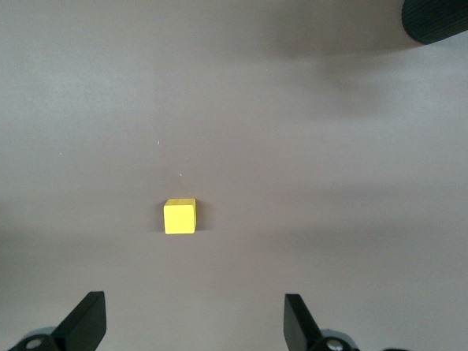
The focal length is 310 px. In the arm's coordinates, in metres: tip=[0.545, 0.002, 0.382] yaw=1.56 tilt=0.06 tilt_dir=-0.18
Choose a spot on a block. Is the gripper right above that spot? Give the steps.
Block: pixel (180, 217)
Where the gripper would land: (212, 185)
Gap right in the picture ≈ -0.051 m
Gap up in the picture ≈ -0.045 m
Picture right, in the arm's axes = (cos(yaw), sin(yaw)) = (cos(1.56), sin(1.56)) = (0.011, 1.000)
Picture up, in the arm's axes = (-sin(yaw), cos(yaw)) = (-1.000, 0.011)
Move = gap right × picture right + gap up × picture up = -0.051 × (0.011, 1.000) + (-0.045) × (-1.000, 0.011) = (0.044, -0.051) m
New position = tip + move = (0.545, 0.002) + (0.044, -0.051) = (0.589, -0.049) m
Distance to move = √(0.044² + (-0.051)²) = 0.067 m
Lined up (within 0.02 m)? 0.067 ≥ 0.02, so no
